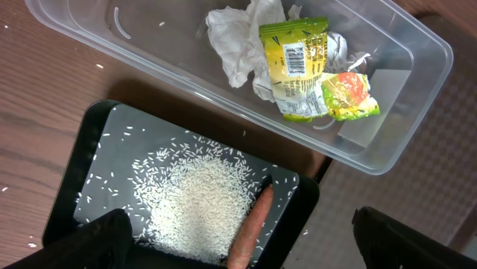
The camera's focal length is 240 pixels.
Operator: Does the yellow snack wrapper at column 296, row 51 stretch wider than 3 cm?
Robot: yep
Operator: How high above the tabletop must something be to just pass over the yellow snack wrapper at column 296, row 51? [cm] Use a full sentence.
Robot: The top of the yellow snack wrapper at column 296, row 51 is 8.9 cm above the tabletop.
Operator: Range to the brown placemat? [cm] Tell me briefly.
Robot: The brown placemat is at a depth of 36.7 cm.
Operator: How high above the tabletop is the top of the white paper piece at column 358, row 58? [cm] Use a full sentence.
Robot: The top of the white paper piece at column 358, row 58 is 5.9 cm above the tabletop.
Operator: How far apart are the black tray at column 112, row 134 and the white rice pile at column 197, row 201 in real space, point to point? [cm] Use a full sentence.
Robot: Between the black tray at column 112, row 134 and the white rice pile at column 197, row 201, the distance is 12.9 cm.
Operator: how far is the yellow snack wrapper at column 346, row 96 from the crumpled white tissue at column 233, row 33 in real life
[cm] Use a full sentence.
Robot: Between the crumpled white tissue at column 233, row 33 and the yellow snack wrapper at column 346, row 96, the distance is 13.6 cm.
